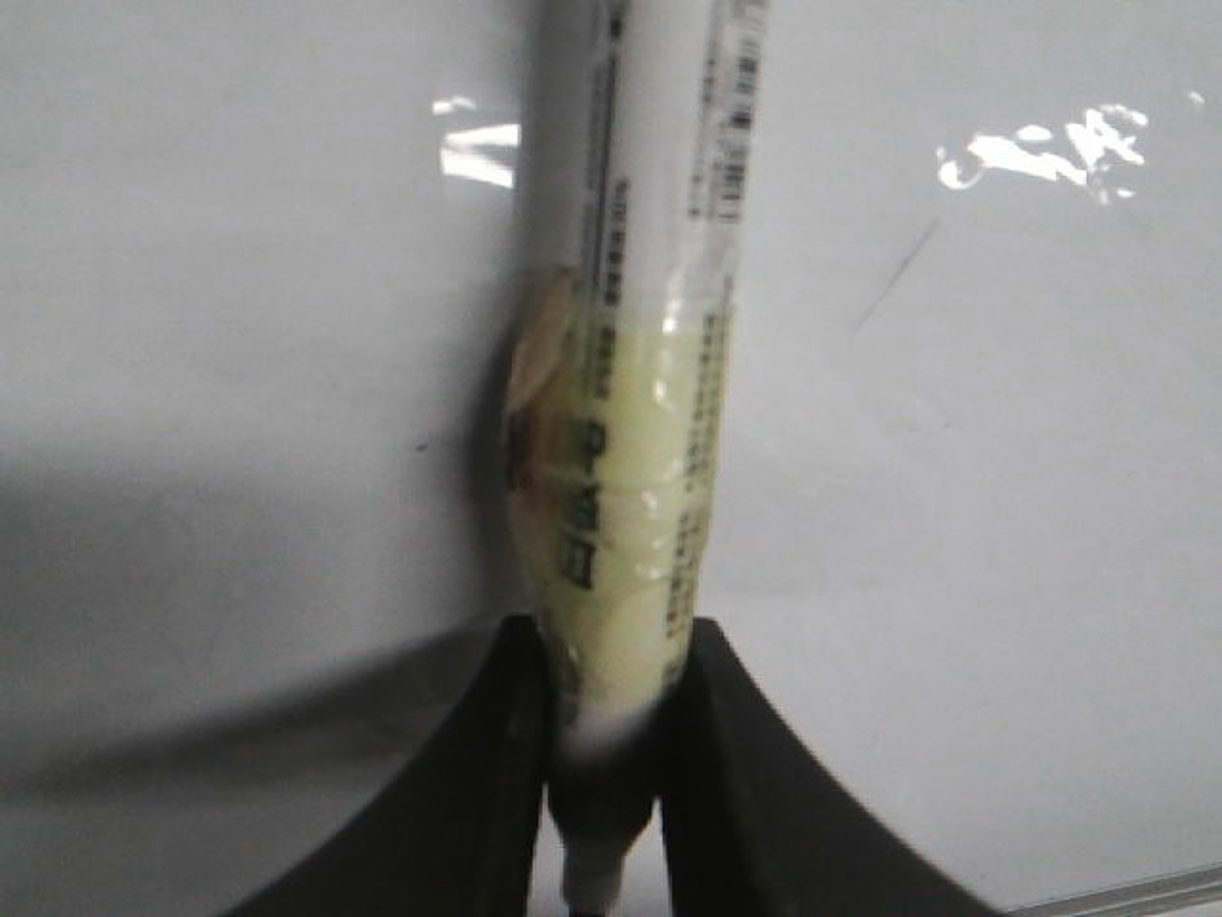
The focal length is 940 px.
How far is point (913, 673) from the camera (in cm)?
15.5
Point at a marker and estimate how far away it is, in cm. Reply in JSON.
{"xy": [613, 405], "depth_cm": 9.1}
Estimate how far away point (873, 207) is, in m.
0.122
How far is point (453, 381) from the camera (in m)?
0.116
